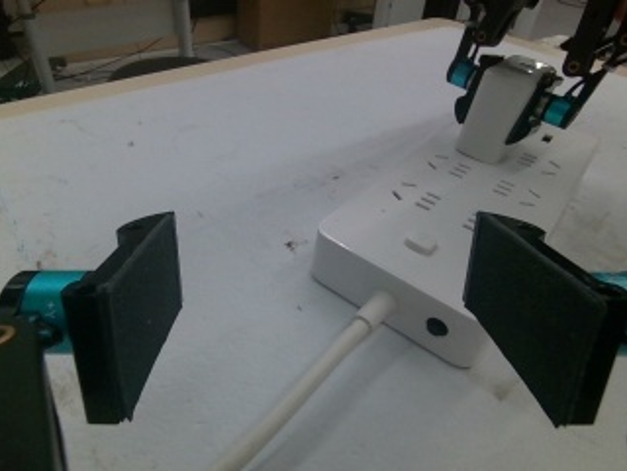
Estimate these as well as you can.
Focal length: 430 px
1. how far is the spot at [287, 426] from the spot at [275, 301] in real life
Options: 0.088 m | 0.060 m
0.060 m
2. The spot at [89, 63] vs the spot at [426, 124], which is nearer the lens?
Options: the spot at [89, 63] | the spot at [426, 124]
the spot at [426, 124]
3. Which is at less depth: the spot at [496, 244] or the spot at [214, 277]?
Options: the spot at [496, 244] | the spot at [214, 277]
the spot at [496, 244]
4. distance from camera to the spot at [287, 426]?
Options: 0.226 m | 0.155 m | 0.106 m
0.155 m
5. Is the spot at [149, 173] at less than 0.4 m from the camera?
Options: No | Yes
Yes
6. What's the range from the camera to the spot at [275, 301]?
Options: 0.200 m | 0.103 m
0.200 m
7. Distance between the spot at [214, 277] and the spot at [149, 173] please
Options: 0.049 m | 0.231 m | 0.107 m
0.107 m
8. What's the spatial distance between the spot at [496, 244] and the spot at [426, 124]?
Options: 0.546 m | 0.284 m | 0.148 m | 1.047 m
0.284 m
